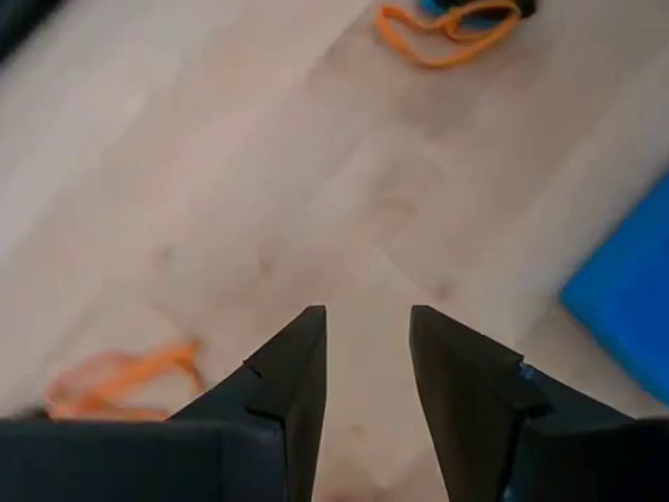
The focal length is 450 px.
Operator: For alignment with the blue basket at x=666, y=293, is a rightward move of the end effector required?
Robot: yes
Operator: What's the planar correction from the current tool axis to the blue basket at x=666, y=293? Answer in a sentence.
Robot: To line the gripper up with the blue basket at x=666, y=293 in its own frame, it should move 0.188 m right and 0.055 m down.
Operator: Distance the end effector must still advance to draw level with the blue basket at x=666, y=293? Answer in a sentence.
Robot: Counting only the direction the gripper points, the blue basket at x=666, y=293 is ahead of the jaw tips by 0.144 m.
